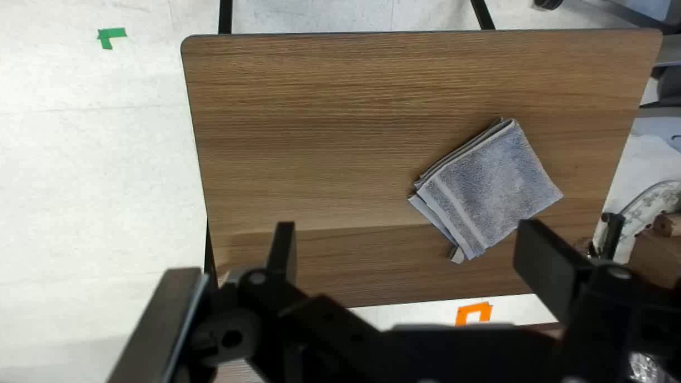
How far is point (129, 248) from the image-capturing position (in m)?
1.384

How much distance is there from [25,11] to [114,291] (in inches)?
35.93

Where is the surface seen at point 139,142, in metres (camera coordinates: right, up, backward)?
(-0.606, 0.146, -1.228)

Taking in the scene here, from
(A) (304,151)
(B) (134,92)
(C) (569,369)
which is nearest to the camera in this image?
(C) (569,369)

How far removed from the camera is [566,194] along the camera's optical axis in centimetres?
68.4

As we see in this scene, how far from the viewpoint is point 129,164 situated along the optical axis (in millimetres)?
1254

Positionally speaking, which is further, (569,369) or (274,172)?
(274,172)

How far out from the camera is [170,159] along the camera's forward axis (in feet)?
4.142

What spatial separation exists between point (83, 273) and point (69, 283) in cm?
6.7

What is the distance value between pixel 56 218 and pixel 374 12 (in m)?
1.177

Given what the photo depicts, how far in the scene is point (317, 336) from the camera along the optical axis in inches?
3.31

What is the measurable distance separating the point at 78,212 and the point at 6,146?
0.265 meters

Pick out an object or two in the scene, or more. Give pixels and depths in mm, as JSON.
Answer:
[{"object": "towel", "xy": [491, 190], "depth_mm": 635}, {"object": "table", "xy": [328, 129], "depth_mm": 569}]

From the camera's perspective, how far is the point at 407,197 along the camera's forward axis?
2.092ft

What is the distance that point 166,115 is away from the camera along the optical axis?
1203 mm

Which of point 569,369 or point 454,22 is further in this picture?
point 454,22

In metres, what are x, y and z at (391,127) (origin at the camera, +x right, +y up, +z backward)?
(0.072, 0.091, -0.580)

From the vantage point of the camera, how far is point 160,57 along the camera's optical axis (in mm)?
1134
